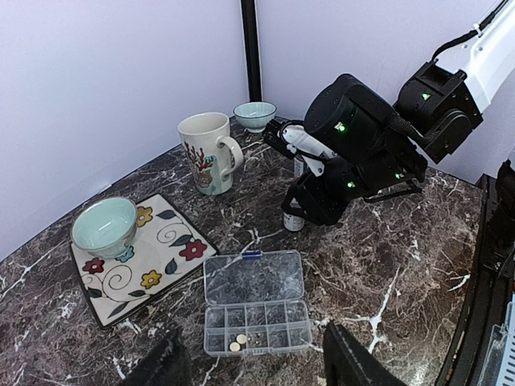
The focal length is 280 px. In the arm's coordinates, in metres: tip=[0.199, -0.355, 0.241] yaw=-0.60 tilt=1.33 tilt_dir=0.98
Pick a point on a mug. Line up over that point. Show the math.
Mug: at (205, 153)
Where the gripper would land: below the image
Offset right in the image ≈ -0.087 m
Offset up in the image ≈ 0.370 m
Image right, in the arm's axes = (cos(yaw), sin(yaw)) = (cos(-0.60), sin(-0.60)) = (0.825, -0.565)
Image up, in the arm's axes = (-sin(yaw), cos(yaw)) = (0.565, 0.825)
Move = offset right * image right + offset up * image up = -0.087 * (0.825, -0.565) + 0.370 * (0.565, 0.825) = (0.137, 0.354) m
New position = tip + move = (0.199, -0.355) + (0.137, 0.354) = (0.336, -0.001) m
Length of the move = sqrt(0.137^2 + 0.354^2) = 0.380 m
Lined up to begin with (within 0.02 m)? 0.380 >= 0.02, so no
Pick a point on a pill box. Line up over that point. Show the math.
Pill box: at (256, 309)
Where the gripper would land: below the image
Offset right in the image ≈ -0.011 m
Offset up in the image ≈ 0.137 m
Image right, in the arm's axes = (cos(yaw), sin(yaw)) = (cos(-0.60), sin(-0.60)) = (0.825, -0.565)
Image up, in the arm's axes = (-sin(yaw), cos(yaw)) = (0.565, 0.825)
Move = offset right * image right + offset up * image up = -0.011 * (0.825, -0.565) + 0.137 * (0.565, 0.825) = (0.068, 0.119) m
New position = tip + move = (0.199, -0.355) + (0.068, 0.119) = (0.267, -0.236) m
Length of the move = sqrt(0.068^2 + 0.119^2) = 0.137 m
Lined up to begin with (within 0.02 m)? 0.137 >= 0.02, so no
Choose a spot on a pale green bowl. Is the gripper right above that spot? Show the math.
Pale green bowl: at (103, 227)
Where the gripper would land: below the image
Offset right in the image ≈ -0.264 m
Offset up in the image ≈ 0.258 m
Image right, in the arm's axes = (cos(yaw), sin(yaw)) = (cos(-0.60), sin(-0.60)) = (0.825, -0.565)
Image up, in the arm's axes = (-sin(yaw), cos(yaw)) = (0.565, 0.825)
Move = offset right * image right + offset up * image up = -0.264 * (0.825, -0.565) + 0.258 * (0.565, 0.825) = (-0.072, 0.362) m
New position = tip + move = (0.199, -0.355) + (-0.072, 0.362) = (0.127, 0.007) m
Length of the move = sqrt((-0.072)^2 + 0.362^2) = 0.369 m
Lined up (within 0.02 m)? 0.369 >= 0.02, so no
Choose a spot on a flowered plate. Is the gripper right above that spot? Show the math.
Flowered plate: at (173, 257)
Where the gripper would land: below the image
Offset right in the image ≈ -0.136 m
Offset up in the image ≈ 0.222 m
Image right, in the arm's axes = (cos(yaw), sin(yaw)) = (cos(-0.60), sin(-0.60)) = (0.825, -0.565)
Image up, in the arm's axes = (-sin(yaw), cos(yaw)) = (0.565, 0.825)
Move = offset right * image right + offset up * image up = -0.136 * (0.825, -0.565) + 0.222 * (0.565, 0.825) = (0.013, 0.260) m
New position = tip + move = (0.199, -0.355) + (0.013, 0.260) = (0.212, -0.095) m
Length of the move = sqrt(0.013^2 + 0.260^2) = 0.260 m
Lined up (within 0.02 m)? 0.260 >= 0.02, so no
